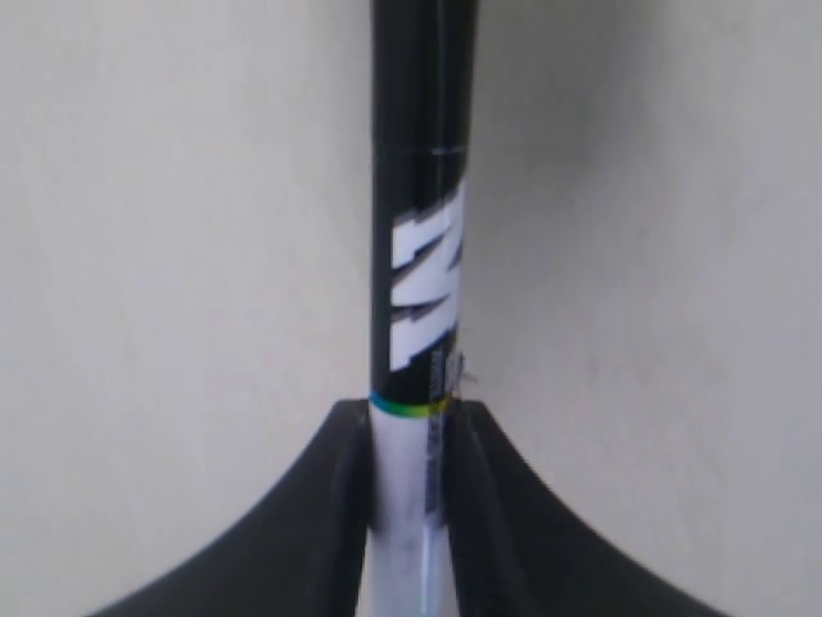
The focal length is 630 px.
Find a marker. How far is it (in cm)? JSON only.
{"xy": [420, 37], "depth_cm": 7.8}
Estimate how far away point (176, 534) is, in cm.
17.8
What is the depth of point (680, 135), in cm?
11.9
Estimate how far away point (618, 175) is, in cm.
12.4
